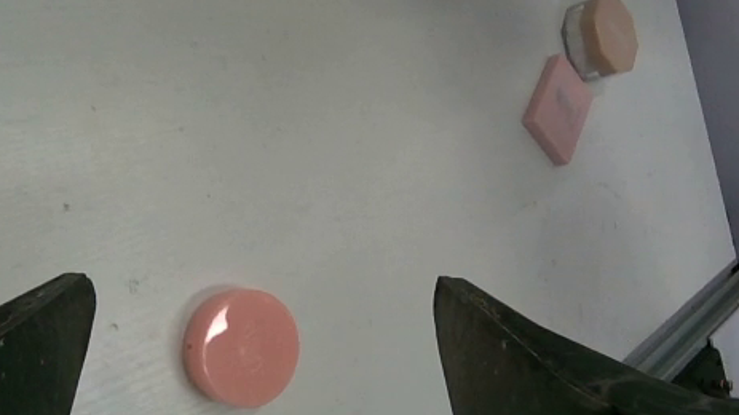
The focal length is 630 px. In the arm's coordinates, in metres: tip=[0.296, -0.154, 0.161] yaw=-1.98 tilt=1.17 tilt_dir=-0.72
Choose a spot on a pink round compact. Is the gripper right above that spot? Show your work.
Pink round compact: pixel (240, 353)
Going straight down, the gripper lands at: (73, 309)
Error right in the image ≈ 0.073 m
Error up in the image ≈ -0.018 m
Image right, in the arm's axes = (cos(yaw), sin(yaw)) = (cos(-1.98), sin(-1.98)) = (-0.398, -0.917)
Image up, in the arm's axes = (-sin(yaw), cos(yaw)) = (0.917, -0.398)
Move = error right * image right + error up * image up = 0.073 * (-0.398, -0.917) + (-0.018) * (0.917, -0.398) = (-0.046, -0.060) m
Goal = tip + move = (0.296, -0.154) + (-0.046, -0.060) = (0.250, -0.214) m
Distance to move = sqrt((-0.046)^2 + (-0.060)^2) = 0.076 m
Lined up (within 0.02 m)? 0.076 >= 0.02, so no
